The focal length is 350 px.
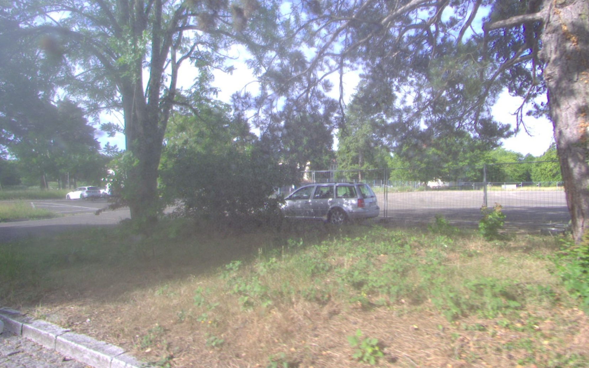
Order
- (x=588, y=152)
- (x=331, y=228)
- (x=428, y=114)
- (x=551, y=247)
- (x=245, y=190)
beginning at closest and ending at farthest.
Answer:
(x=588, y=152), (x=551, y=247), (x=245, y=190), (x=331, y=228), (x=428, y=114)

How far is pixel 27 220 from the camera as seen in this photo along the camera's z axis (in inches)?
624

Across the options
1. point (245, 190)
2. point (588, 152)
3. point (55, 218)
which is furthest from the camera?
point (55, 218)

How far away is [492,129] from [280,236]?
7621 millimetres

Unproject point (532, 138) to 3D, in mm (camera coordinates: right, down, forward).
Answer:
(6872, -1275, 9778)

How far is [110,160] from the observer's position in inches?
209

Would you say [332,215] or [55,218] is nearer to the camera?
[332,215]

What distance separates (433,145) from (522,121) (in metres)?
3.19

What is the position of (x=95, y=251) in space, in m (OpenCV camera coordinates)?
(-3.59, 1.18, 6.56)

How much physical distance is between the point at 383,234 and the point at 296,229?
2773 mm

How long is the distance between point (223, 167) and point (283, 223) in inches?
102

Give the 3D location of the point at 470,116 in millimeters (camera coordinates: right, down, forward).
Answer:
(5742, -2124, 11127)

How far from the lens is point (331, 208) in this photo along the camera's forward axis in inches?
451

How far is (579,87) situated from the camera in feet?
15.3

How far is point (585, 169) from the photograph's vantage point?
4431mm

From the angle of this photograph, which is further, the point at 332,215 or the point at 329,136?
the point at 332,215

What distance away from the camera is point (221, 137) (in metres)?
11.1

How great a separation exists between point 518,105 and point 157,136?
9.54 meters

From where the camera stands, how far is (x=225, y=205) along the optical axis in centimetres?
933

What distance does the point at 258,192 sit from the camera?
8.95 m

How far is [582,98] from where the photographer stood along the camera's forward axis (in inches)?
181

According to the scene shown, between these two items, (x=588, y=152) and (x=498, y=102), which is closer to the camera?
(x=588, y=152)

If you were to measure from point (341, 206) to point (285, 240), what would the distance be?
3.93 m
